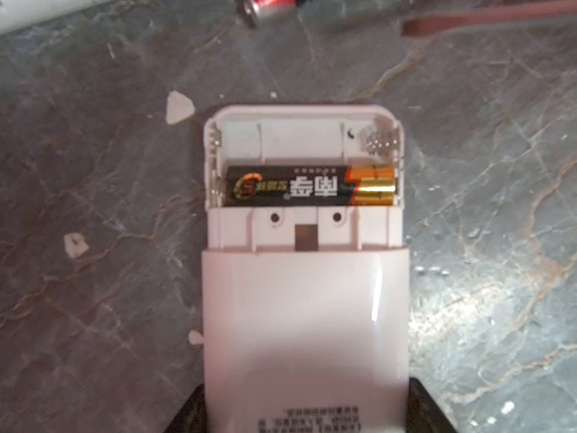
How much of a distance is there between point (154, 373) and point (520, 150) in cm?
12.5

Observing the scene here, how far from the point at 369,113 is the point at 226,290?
2.27 inches

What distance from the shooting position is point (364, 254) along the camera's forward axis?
79mm

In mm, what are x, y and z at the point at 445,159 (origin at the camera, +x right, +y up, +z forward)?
(46, 16, 93)

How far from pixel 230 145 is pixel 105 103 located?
41mm

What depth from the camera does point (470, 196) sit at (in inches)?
3.68

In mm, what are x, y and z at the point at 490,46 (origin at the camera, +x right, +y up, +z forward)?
(59, 46, 91)

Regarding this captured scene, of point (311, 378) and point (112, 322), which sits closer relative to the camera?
point (311, 378)

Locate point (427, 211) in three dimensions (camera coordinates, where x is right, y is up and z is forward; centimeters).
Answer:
(4.1, 0.2, 9.4)

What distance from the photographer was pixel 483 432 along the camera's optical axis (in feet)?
0.317

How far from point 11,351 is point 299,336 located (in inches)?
3.50

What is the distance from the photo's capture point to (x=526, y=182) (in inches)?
3.64

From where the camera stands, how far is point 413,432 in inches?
3.11

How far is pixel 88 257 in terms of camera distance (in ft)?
0.329

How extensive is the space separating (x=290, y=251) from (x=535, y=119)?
0.081 m

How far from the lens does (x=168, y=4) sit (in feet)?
0.313

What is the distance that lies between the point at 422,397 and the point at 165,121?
99 mm

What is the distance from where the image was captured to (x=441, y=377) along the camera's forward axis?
0.096 meters

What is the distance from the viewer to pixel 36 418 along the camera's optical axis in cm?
10.4
